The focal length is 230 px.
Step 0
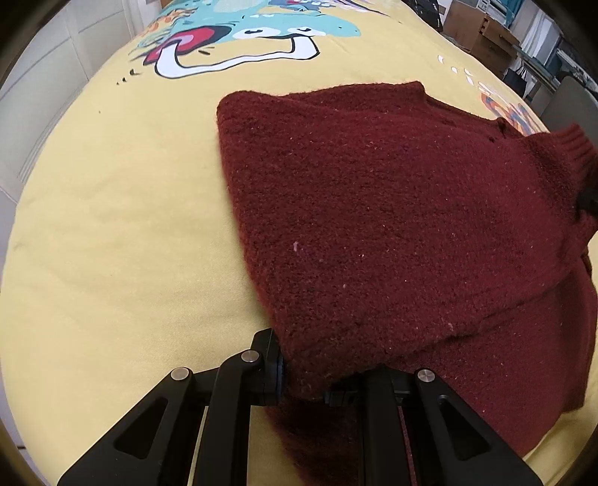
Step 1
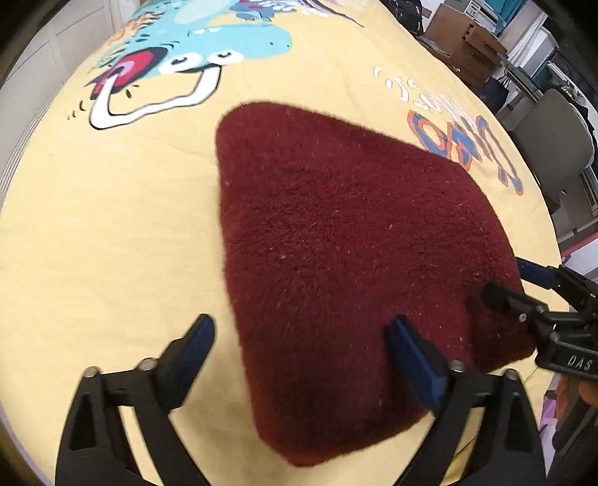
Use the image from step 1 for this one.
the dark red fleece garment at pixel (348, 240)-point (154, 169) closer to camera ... the dark red fleece garment at pixel (348, 240)
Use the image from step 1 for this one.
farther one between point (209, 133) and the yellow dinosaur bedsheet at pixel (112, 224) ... point (209, 133)
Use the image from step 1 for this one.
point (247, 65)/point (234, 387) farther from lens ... point (247, 65)
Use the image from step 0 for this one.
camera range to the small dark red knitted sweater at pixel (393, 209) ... 11.3 centimetres
